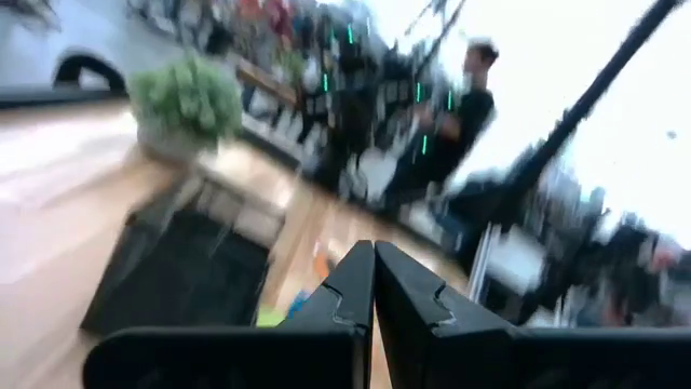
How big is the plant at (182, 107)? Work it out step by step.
Actual span ≈ 12.9 cm
Endpoints: (145, 123), (236, 85)
Apparent span = sqrt((236 - 145)^2 + (123 - 85)^2) = 99 px
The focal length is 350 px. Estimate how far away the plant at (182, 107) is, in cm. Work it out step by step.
Depth = focal length * actual span / apparent span = 350 * 12.9 / 99 = 45.6 cm
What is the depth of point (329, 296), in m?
0.07
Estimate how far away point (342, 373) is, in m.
0.04
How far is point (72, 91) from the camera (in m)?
0.49
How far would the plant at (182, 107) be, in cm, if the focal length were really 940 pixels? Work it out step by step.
Depth = focal length * actual span / apparent span = 940 * 12.9 / 99 = 122.5 cm
